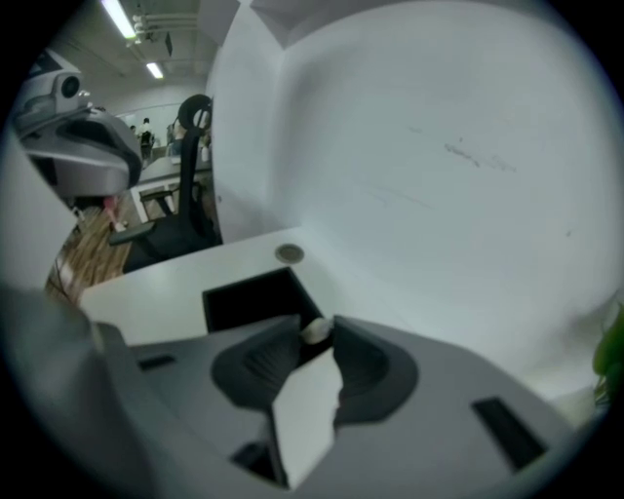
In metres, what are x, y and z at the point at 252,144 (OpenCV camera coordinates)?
(-0.219, -0.354, 0.430)

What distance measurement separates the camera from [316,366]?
6.30 inches

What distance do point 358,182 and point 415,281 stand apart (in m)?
0.201

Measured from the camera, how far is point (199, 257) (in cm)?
25.9

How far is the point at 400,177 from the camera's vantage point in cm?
19.4

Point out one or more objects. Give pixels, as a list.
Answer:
- pen (314, 332)

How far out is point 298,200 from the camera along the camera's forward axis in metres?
0.419

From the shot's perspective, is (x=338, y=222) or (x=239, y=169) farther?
(x=239, y=169)

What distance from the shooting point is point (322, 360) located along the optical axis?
16.8cm

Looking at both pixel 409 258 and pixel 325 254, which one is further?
pixel 325 254

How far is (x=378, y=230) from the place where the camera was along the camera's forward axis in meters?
0.250

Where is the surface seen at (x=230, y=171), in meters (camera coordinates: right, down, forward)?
(-0.296, -0.265, 0.444)

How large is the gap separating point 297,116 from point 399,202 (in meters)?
0.348

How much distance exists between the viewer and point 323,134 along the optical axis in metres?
0.279

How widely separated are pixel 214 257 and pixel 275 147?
1.329 ft

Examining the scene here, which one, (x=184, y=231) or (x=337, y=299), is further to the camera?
(x=184, y=231)

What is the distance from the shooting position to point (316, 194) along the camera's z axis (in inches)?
13.94

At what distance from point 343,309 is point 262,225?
565mm
